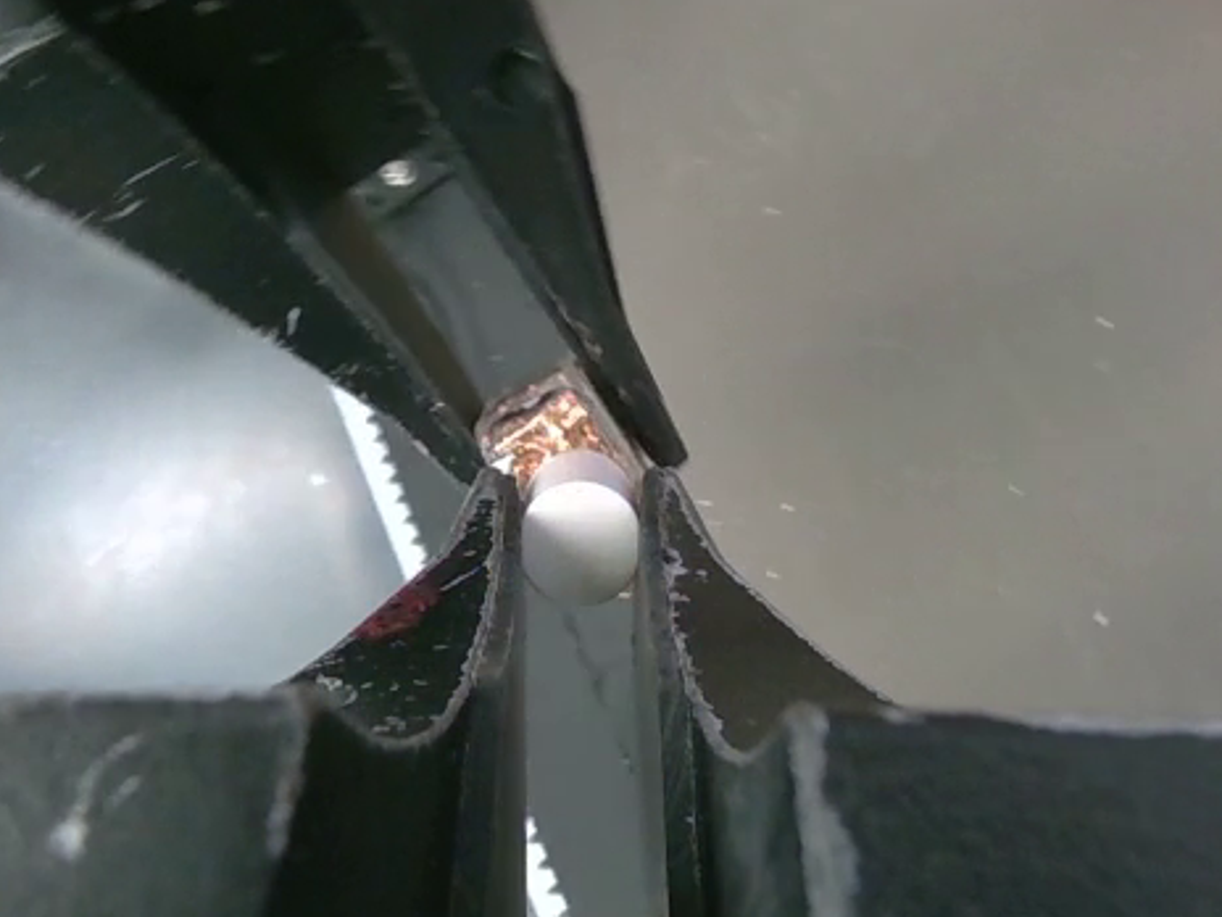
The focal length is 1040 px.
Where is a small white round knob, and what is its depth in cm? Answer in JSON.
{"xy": [580, 533], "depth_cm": 12.5}
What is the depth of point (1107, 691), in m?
0.378
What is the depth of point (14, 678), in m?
0.576
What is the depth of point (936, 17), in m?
0.441
